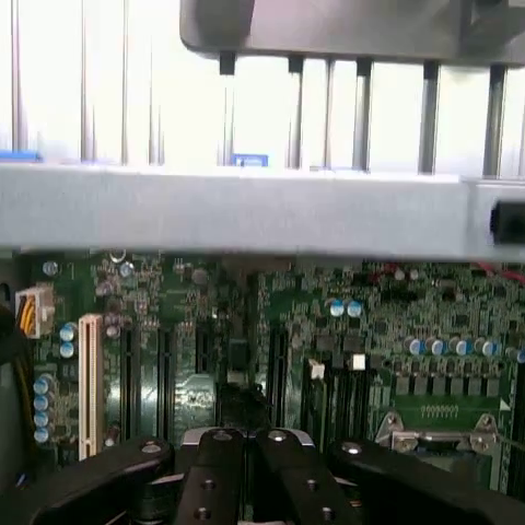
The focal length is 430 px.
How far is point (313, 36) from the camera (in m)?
0.241
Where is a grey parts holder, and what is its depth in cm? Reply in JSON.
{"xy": [454, 32], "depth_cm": 24.2}
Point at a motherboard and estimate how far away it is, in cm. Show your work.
Location: (403, 356)
Opposite edges: (34, 360), (517, 378)
Apparent size = √((517 − 34)² + (378 − 360)²) = 483 px
Physical size ≈ 27.4 cm
Depth = focal length × physical size / apparent size = 430 × 27.4 / 483 = 24.4 cm
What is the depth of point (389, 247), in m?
0.086
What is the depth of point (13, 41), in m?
0.238
